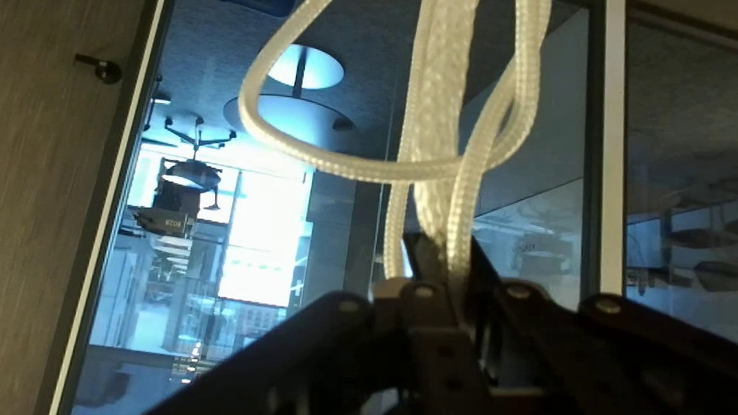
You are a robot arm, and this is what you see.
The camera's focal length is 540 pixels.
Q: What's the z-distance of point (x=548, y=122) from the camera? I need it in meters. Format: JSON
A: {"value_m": 2.88}
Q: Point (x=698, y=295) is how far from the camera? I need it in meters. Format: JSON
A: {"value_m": 3.55}
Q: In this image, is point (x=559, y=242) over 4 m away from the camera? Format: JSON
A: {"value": false}
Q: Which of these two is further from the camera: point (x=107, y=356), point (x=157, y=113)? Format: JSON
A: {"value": "point (x=157, y=113)"}
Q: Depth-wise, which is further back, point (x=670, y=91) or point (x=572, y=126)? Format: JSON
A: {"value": "point (x=670, y=91)"}
